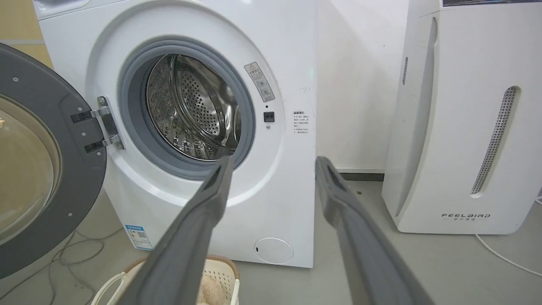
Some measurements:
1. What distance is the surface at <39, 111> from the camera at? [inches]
around 15.3 in
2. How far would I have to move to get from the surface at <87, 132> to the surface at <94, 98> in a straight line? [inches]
around 3.5 in
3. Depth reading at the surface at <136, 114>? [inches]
around 20.6 in
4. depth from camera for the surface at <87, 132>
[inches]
around 18.4 in
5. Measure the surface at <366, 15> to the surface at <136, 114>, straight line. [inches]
around 32.5 in
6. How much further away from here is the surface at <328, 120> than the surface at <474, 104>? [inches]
around 17.2 in
